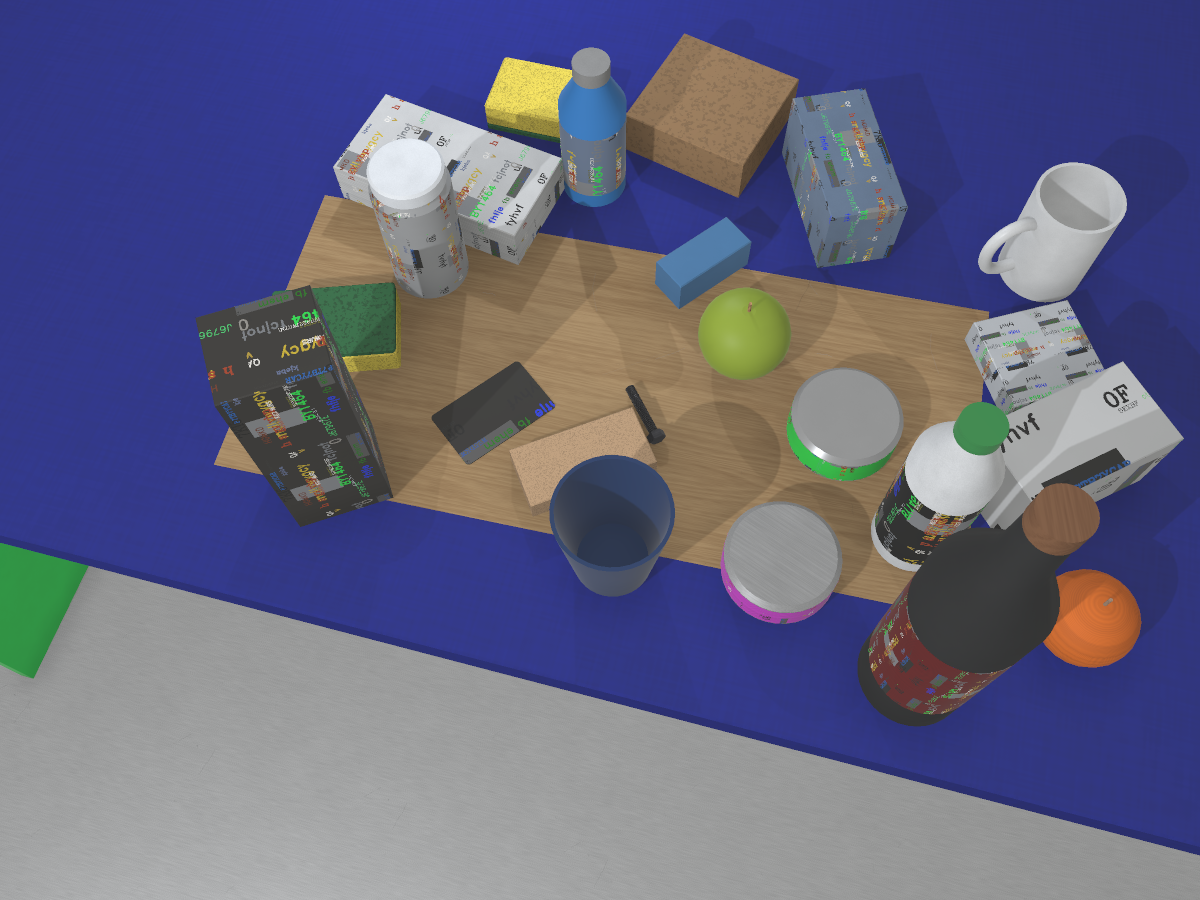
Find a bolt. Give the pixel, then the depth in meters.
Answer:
(645, 417), 0.862 meters

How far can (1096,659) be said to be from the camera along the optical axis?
0.743m

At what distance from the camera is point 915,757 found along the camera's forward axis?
757 mm

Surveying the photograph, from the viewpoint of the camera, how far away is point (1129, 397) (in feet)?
2.594

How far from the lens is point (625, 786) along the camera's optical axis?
1.563 meters

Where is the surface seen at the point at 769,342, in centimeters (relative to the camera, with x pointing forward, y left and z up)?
(83.5, -12.9, 8.2)

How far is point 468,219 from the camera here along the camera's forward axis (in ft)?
2.984

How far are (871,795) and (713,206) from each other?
0.962 m

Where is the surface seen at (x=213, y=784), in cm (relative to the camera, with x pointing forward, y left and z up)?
(157.3, 55.5, -48.0)

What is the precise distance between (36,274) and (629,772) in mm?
1025

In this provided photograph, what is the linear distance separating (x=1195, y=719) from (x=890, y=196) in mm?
446

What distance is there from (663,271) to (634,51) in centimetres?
27.5

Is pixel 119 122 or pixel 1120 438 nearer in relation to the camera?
pixel 1120 438

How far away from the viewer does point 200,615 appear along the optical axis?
168.2cm

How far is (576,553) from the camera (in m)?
0.818

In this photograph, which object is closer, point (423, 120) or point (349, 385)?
point (349, 385)

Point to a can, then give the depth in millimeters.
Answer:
(844, 424), 828 millimeters

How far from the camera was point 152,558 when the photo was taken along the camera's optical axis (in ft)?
2.716
